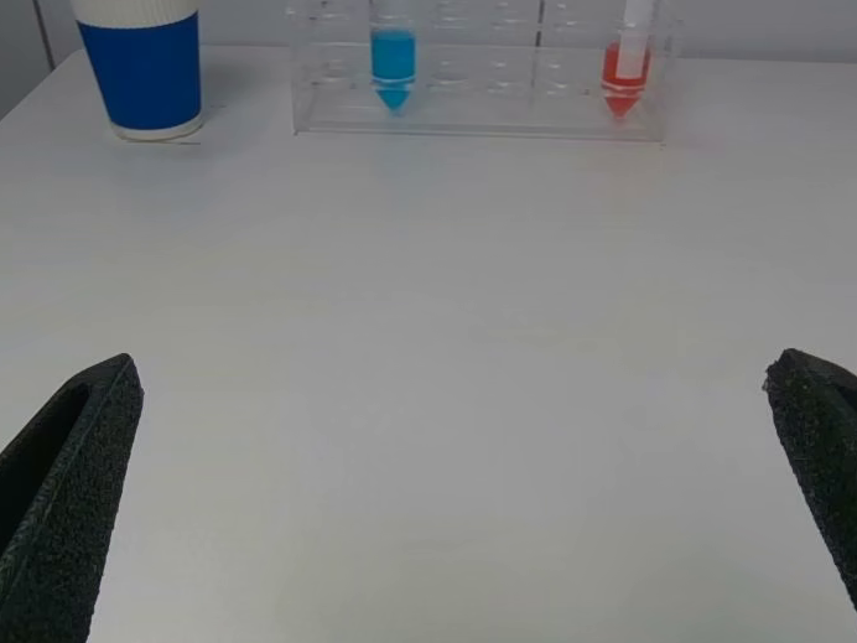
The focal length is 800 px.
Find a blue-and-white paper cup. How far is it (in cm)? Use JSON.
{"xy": [146, 55], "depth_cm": 46.6}
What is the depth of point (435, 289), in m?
0.384
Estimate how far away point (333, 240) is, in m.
0.418
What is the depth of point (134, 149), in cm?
50.2
